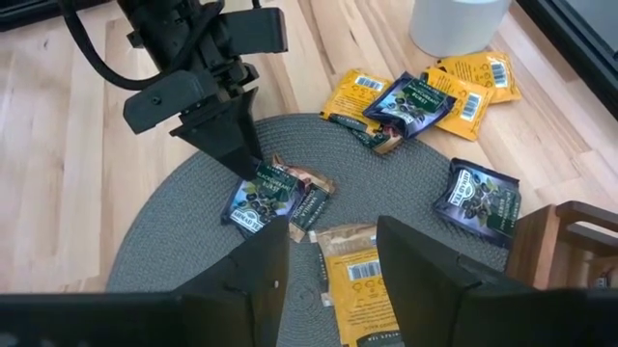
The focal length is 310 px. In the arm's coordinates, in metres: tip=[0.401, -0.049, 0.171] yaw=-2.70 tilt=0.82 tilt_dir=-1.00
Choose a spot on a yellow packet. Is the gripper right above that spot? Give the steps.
Yellow packet: pixel (362, 284)
Going straight down, the gripper lands at: (345, 285)
Gap right in the image ≈ 0.013 m
Gap up in the image ≈ 0.000 m
Image right, in the arm's axes = (cos(yaw), sin(yaw)) = (cos(-2.70), sin(-2.70)) = (-0.904, -0.427)
Image up, in the arm's axes = (-sin(yaw), cos(yaw)) = (0.427, -0.904)
Move = gap right * image right + gap up * image up = 0.013 * (-0.904, -0.427) + 0.000 * (0.427, -0.904) = (-0.012, -0.006) m
New position = tip + move = (0.401, -0.049) + (-0.012, -0.006) = (0.389, -0.055) m
Distance to move = sqrt((-0.012)^2 + (-0.006)^2) = 0.013 m
Lined up (within 0.02 m)? 0.013 < 0.02, so yes
